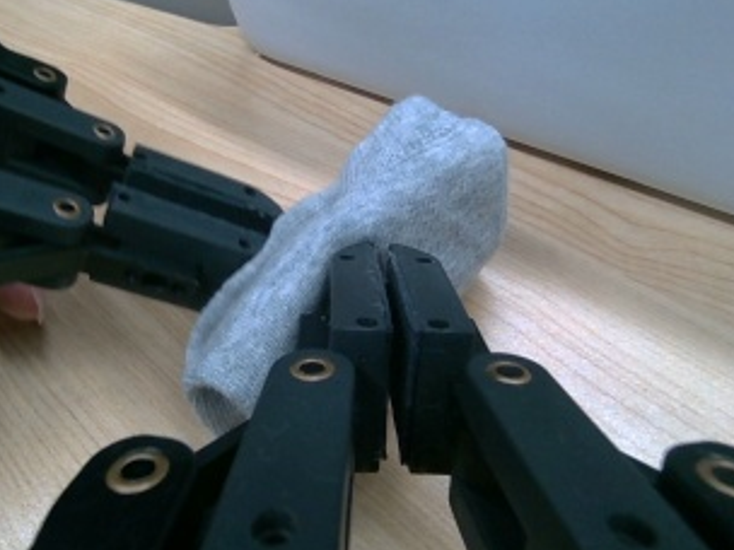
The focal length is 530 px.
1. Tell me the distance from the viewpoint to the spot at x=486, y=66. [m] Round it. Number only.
0.16
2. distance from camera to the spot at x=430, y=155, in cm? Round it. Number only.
10
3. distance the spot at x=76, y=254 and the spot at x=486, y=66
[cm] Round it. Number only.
12
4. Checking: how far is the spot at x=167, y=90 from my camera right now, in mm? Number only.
223
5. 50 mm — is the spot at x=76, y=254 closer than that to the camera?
no
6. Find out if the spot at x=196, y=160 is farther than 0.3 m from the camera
no
